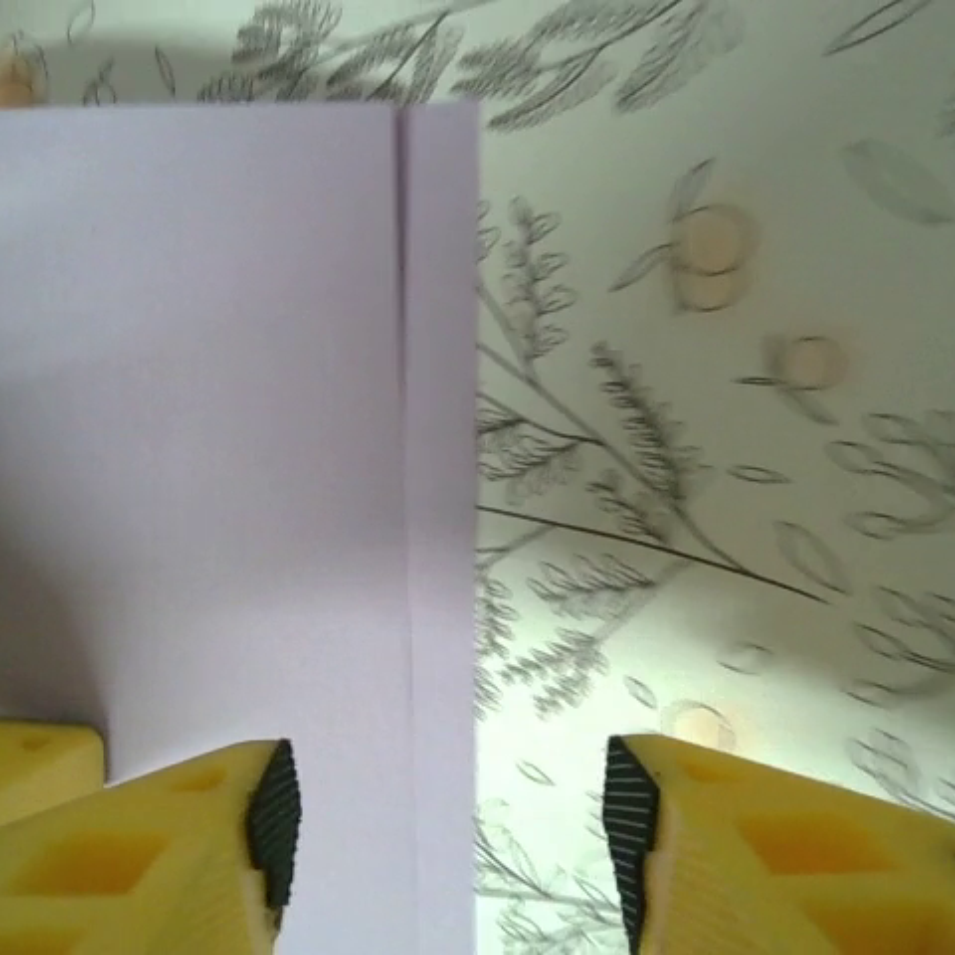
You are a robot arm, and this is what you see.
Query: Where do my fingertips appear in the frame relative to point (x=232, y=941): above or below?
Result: above
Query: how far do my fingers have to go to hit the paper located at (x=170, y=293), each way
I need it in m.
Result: left by 0.044, then up by 0.046, then forward by 0.053
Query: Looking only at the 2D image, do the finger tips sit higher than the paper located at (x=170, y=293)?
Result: no
